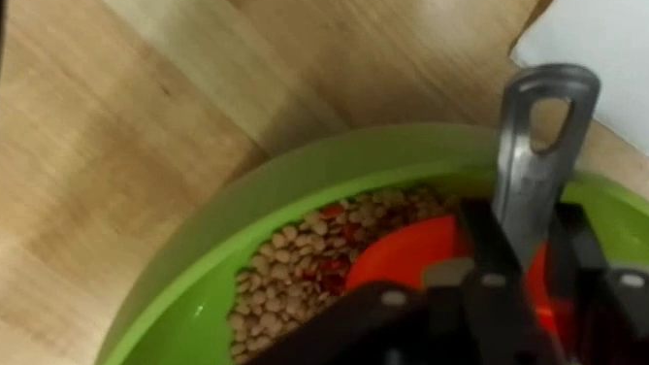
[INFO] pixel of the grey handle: (535, 159)
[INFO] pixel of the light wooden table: (165, 25)
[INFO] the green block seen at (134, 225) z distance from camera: Not visible
